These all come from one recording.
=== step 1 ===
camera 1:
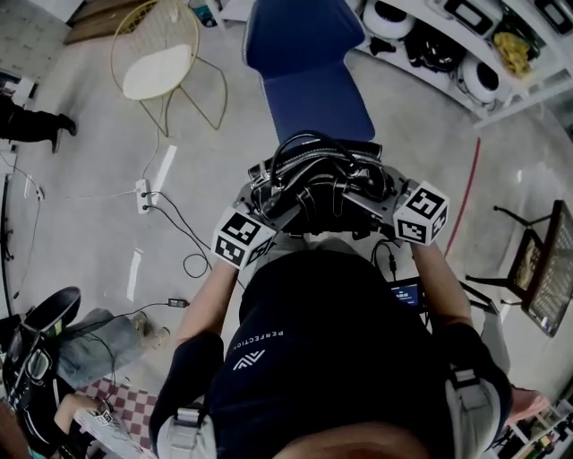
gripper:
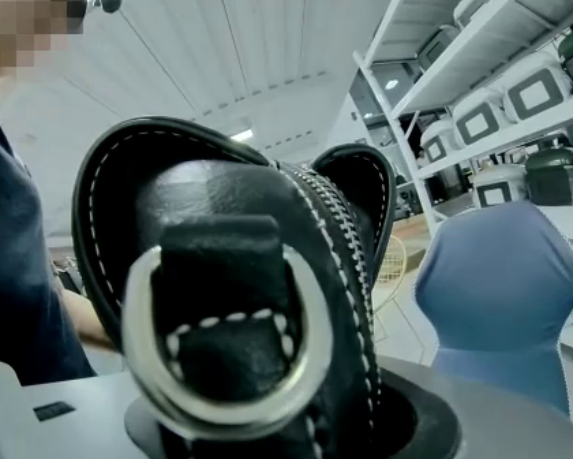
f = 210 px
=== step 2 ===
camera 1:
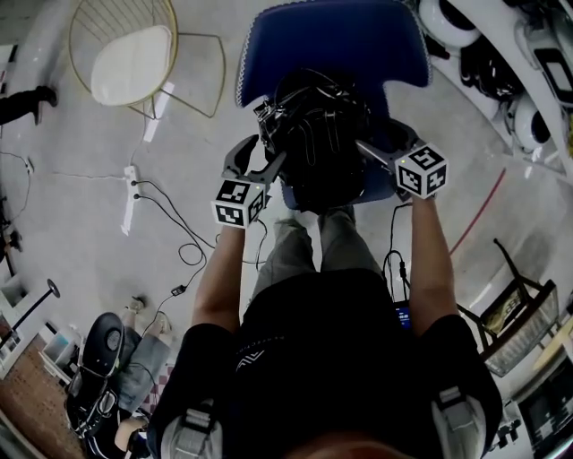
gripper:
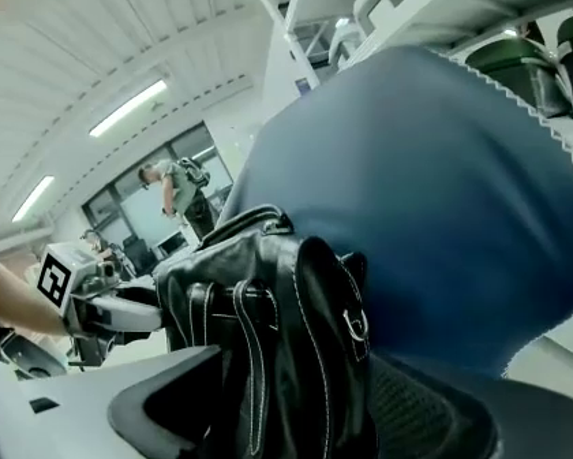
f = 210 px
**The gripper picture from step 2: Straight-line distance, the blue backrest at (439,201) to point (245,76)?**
4.89m

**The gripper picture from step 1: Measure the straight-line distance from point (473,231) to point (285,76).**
3.05m

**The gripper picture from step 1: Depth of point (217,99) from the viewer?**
2.51m

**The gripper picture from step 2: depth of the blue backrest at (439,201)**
0.15m

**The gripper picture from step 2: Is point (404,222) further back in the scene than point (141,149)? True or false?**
false

